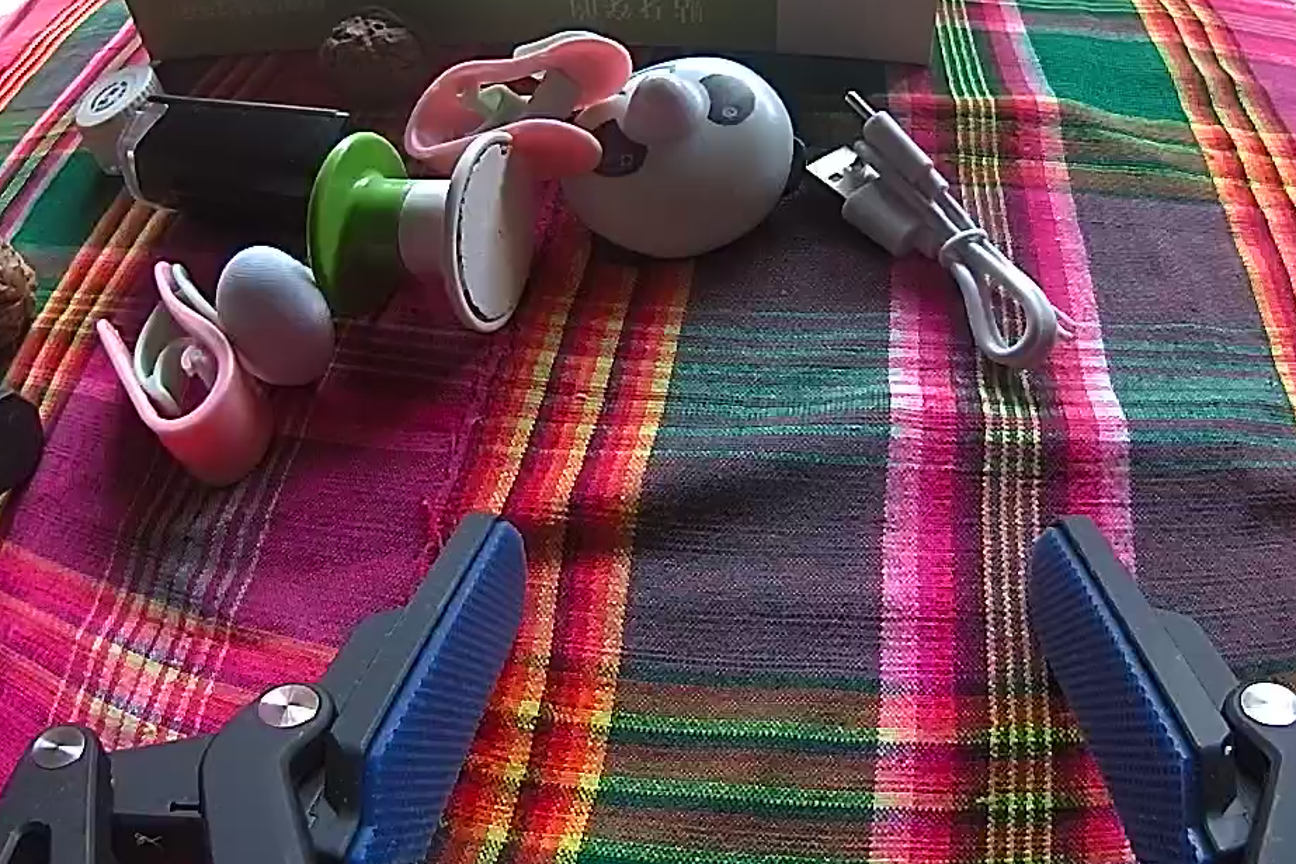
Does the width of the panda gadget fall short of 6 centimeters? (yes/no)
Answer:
Yes
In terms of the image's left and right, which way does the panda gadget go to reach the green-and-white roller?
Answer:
left
